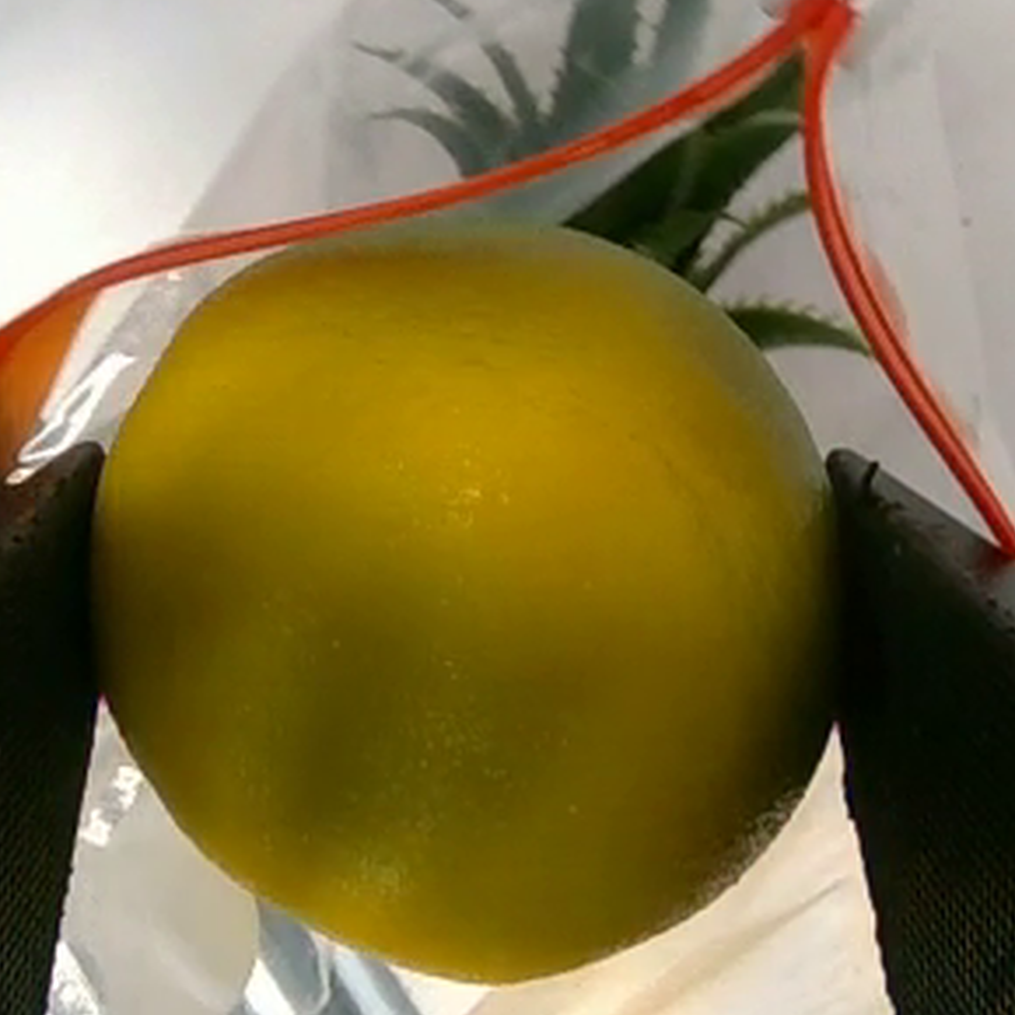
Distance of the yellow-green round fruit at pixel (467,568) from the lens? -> 5 inches or so.
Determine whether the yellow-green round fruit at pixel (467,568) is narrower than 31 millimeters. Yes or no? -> No
